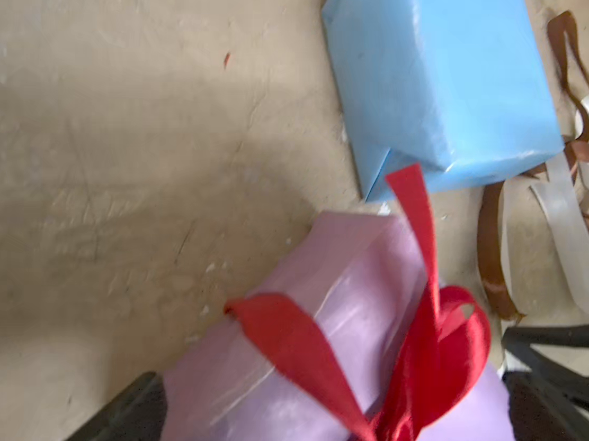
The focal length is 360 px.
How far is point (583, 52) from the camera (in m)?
0.498
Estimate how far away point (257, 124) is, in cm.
21.4
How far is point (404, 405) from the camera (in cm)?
12.7
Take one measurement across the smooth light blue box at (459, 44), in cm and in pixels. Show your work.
Physical size ≈ 14.3 cm
Edges: (334, 75), (531, 27)
Size in the image = sqrt((531 - 334)^2 + (75 - 27)^2) = 203 px
